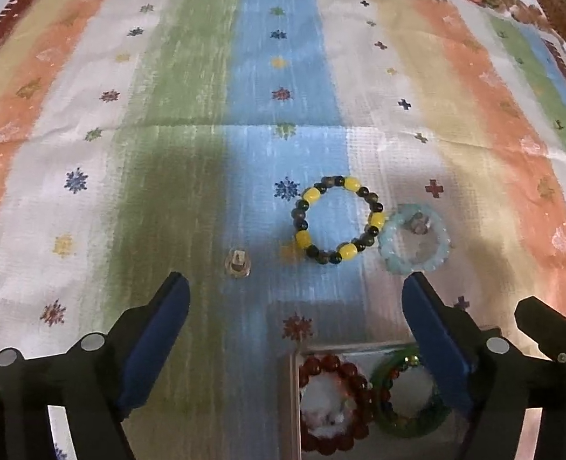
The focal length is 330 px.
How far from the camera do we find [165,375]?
0.206m

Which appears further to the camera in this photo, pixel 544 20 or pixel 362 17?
pixel 544 20

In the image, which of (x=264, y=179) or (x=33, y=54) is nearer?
(x=264, y=179)

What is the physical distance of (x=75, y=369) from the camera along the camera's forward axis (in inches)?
2.69

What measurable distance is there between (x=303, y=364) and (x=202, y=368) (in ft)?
0.230

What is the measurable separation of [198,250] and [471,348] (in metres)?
0.211

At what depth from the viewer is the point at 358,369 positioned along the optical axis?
0.224 meters

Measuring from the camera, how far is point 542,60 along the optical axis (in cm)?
48.3

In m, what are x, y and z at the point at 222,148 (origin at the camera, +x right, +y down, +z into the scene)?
(-0.055, -0.074, 0.292)

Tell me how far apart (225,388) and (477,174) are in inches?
12.64

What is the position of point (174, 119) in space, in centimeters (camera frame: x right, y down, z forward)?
(-10.7, -10.5, 29.8)

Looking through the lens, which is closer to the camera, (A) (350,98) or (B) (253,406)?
(B) (253,406)

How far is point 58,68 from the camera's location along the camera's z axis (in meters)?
0.311

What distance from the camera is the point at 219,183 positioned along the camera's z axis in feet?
0.911

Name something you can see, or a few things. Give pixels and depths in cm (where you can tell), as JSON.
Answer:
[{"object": "pale blue bracelet", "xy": [416, 239]}, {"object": "red bead bracelet", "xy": [333, 409]}, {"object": "green multicolour bracelet", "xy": [408, 403]}, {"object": "small earring", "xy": [237, 263], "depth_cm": 25.2}, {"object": "striped cloth", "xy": [182, 107], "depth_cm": 30.6}, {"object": "black-and-yellow bead bracelet", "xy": [339, 220]}]

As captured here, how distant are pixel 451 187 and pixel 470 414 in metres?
0.285

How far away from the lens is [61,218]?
240 millimetres

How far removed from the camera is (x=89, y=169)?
0.262m
